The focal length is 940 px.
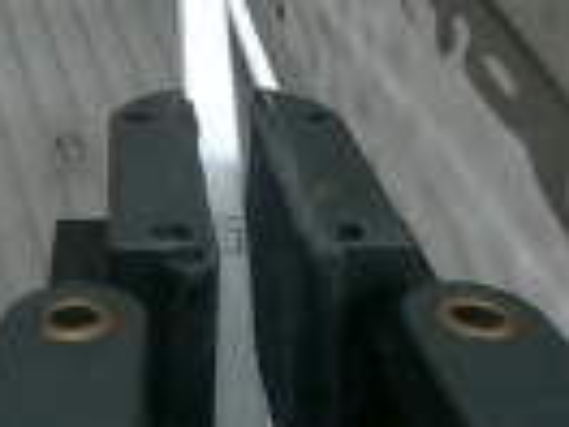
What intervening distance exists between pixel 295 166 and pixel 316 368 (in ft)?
0.067

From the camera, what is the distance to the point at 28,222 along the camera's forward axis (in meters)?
0.226

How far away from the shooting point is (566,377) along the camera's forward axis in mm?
69

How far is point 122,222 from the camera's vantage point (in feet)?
0.269

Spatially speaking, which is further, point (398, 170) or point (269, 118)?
point (398, 170)

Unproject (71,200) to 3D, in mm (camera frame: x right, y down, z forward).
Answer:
(-54, -3, 232)

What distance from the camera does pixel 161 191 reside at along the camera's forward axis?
87 millimetres

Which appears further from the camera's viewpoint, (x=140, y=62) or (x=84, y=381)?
(x=140, y=62)

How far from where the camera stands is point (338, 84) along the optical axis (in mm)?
257

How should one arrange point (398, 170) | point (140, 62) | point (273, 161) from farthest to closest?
point (140, 62)
point (398, 170)
point (273, 161)

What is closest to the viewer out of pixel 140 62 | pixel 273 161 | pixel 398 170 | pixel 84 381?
pixel 84 381

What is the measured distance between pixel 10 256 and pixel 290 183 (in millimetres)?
147

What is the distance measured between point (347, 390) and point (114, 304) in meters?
0.021

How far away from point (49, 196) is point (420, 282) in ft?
0.543

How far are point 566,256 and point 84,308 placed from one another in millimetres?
138

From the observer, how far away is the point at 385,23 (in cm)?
22.9

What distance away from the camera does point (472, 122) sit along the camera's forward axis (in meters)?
0.209

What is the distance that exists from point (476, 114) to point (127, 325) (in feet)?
0.484

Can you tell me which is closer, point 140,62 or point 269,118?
point 269,118

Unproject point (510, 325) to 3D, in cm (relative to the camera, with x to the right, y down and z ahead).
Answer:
(1.6, 0.8, 7.4)

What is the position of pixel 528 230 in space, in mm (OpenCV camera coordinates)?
(48, 3, 201)

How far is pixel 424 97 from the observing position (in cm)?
22.2

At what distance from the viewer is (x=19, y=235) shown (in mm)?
224
